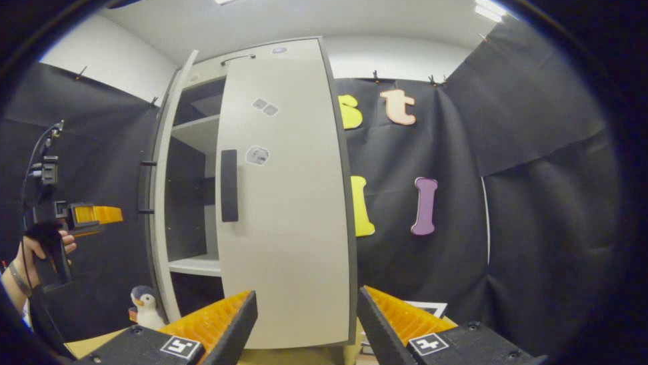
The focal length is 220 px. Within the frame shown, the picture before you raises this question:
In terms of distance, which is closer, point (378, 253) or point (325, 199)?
point (325, 199)

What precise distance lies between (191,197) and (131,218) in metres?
0.552

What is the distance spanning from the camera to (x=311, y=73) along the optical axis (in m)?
0.479

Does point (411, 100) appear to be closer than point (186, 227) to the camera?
No

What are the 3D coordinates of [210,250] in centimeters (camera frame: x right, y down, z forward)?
(-42.0, 27.8, 66.8)

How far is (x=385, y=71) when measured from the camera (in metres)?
1.123

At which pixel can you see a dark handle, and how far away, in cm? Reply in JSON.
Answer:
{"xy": [229, 186], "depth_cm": 36.9}

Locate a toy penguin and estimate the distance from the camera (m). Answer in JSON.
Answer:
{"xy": [144, 305], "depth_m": 0.288}

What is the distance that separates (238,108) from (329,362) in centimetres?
75.9

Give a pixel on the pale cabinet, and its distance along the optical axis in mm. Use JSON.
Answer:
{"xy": [273, 197], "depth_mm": 398}

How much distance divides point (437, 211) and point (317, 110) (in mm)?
760

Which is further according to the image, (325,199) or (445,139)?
(445,139)

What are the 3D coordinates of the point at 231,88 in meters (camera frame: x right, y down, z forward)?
(-0.208, -0.263, 0.429)

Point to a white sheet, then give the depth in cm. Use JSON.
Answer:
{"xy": [430, 307], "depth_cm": 49.9}

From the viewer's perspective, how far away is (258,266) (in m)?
0.361

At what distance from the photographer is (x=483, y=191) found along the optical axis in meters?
0.861

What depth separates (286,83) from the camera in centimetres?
45.7

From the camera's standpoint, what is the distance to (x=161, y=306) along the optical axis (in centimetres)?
33.7

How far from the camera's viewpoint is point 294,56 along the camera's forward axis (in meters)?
0.508

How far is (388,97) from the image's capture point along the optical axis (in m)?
1.031

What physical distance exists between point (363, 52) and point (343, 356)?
1767 millimetres
